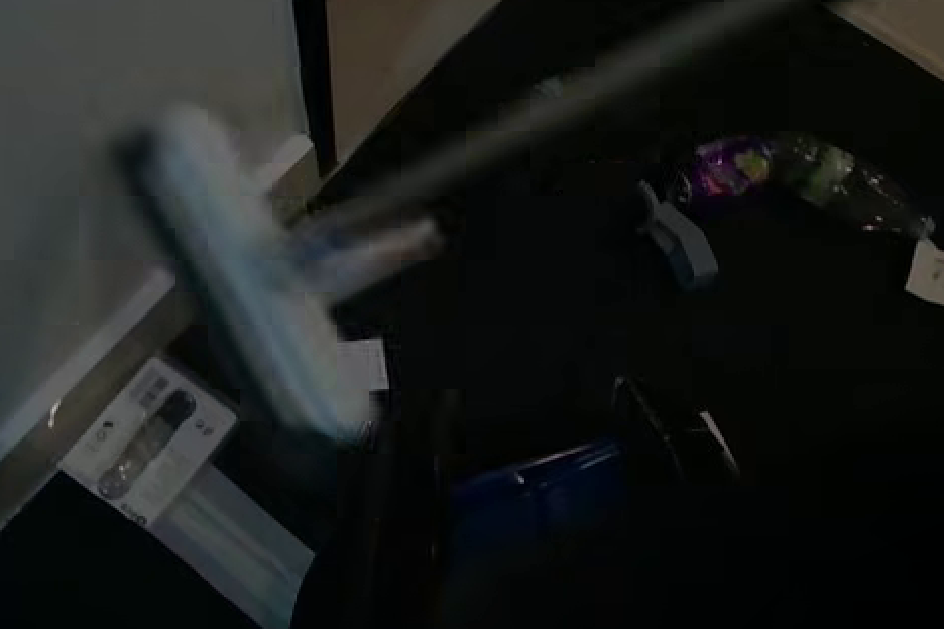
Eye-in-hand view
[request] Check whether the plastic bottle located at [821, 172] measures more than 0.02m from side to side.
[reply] yes
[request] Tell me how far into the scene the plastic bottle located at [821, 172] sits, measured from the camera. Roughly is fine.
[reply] around 0.77m
